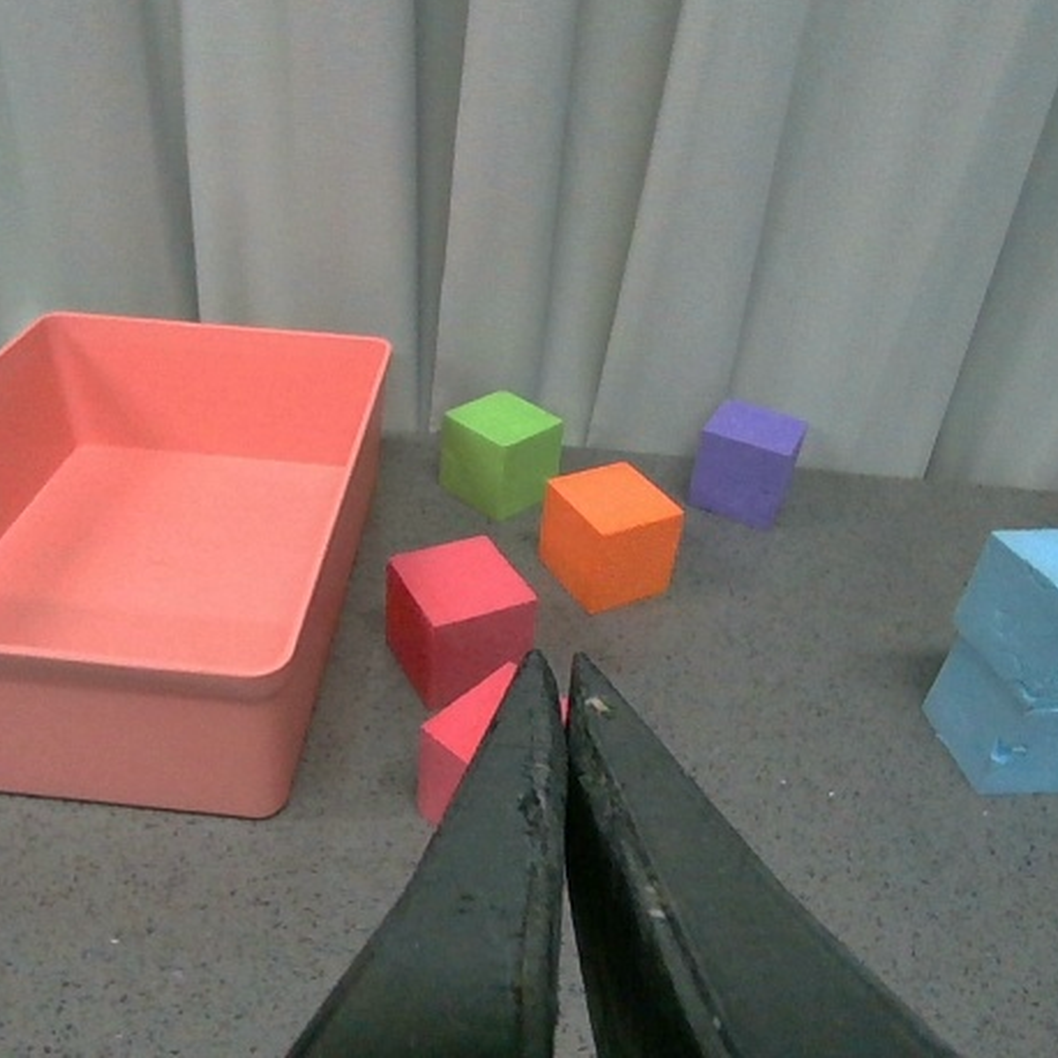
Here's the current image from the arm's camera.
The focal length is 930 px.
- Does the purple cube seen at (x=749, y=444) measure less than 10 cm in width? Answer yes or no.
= yes
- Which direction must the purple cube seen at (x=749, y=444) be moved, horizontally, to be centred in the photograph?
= left
